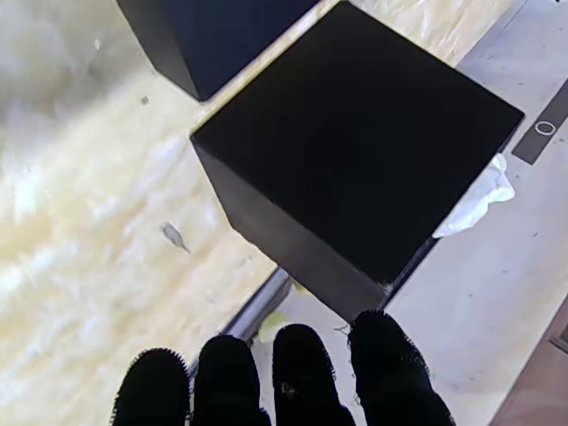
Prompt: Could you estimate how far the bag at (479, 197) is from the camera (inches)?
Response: 10.6 in

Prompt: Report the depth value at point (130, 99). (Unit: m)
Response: 0.237 m

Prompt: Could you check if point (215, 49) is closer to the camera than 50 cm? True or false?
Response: true

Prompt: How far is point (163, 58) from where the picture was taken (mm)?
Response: 214 mm

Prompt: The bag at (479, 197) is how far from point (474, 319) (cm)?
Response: 31.7 cm

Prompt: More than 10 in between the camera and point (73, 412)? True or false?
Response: true

